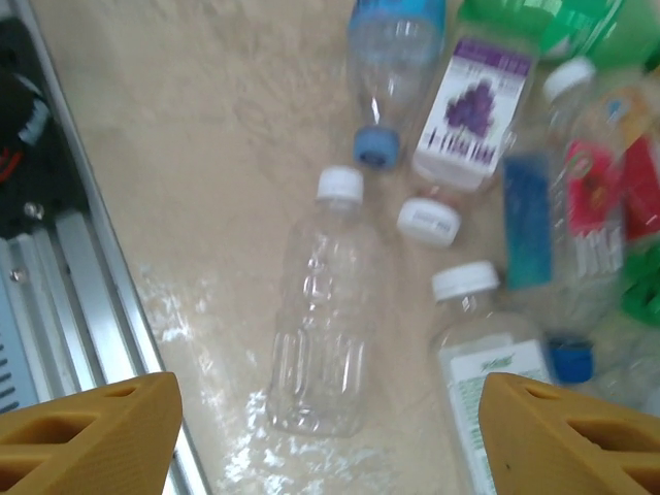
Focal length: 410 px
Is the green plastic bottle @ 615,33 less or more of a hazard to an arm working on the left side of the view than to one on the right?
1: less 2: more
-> 1: less
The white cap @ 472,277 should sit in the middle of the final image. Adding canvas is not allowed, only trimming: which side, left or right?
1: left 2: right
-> 1: left
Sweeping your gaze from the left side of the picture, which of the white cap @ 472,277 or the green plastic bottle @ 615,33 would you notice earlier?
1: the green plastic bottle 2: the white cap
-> 2: the white cap
